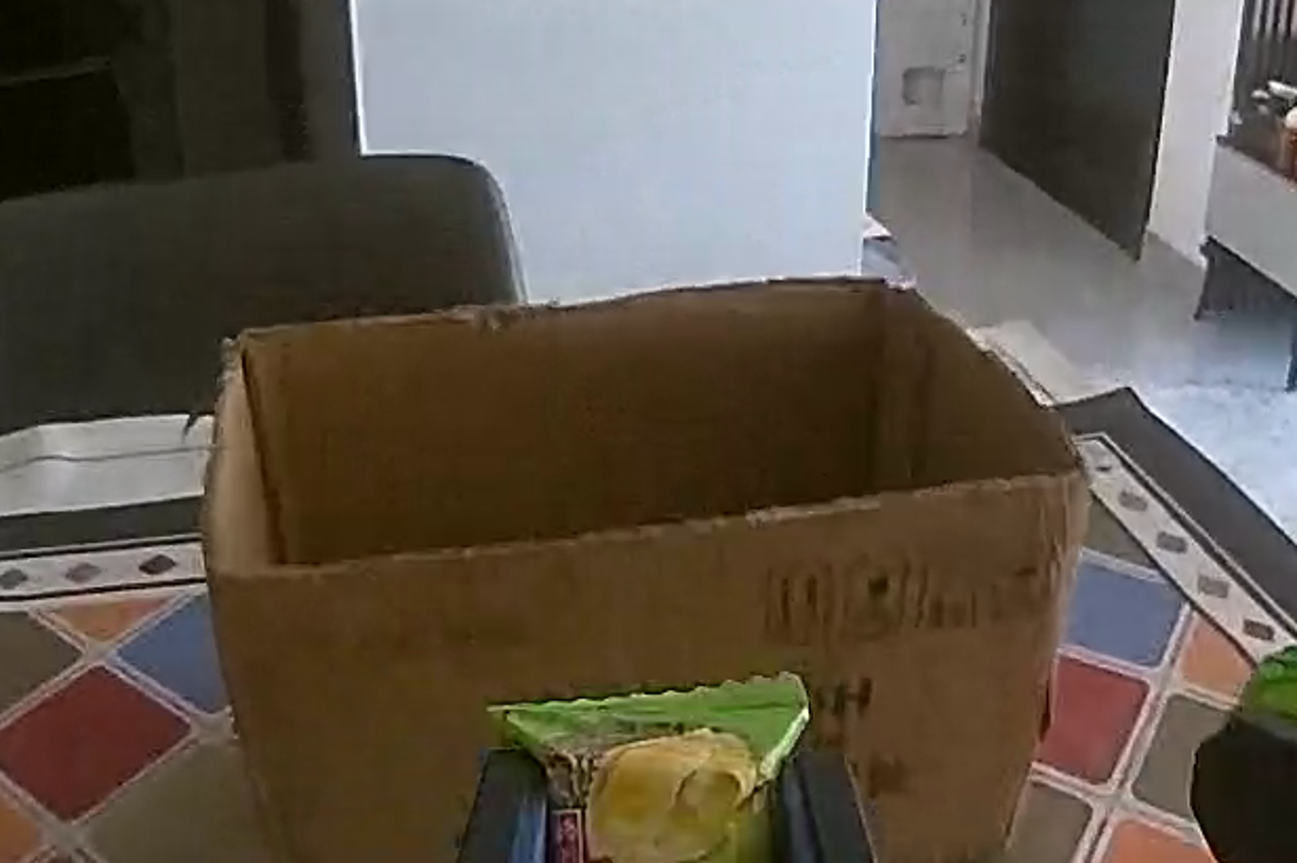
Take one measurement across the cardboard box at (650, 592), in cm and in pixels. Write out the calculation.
Real span: about 22.4 cm
Edges: (221, 656), (1083, 529)
Span in pixels = sqrt((1083 - 221)^2 + (656 - 529)^2) = 871 px
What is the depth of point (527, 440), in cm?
44.7
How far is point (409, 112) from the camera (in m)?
1.37
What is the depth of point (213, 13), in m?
1.44
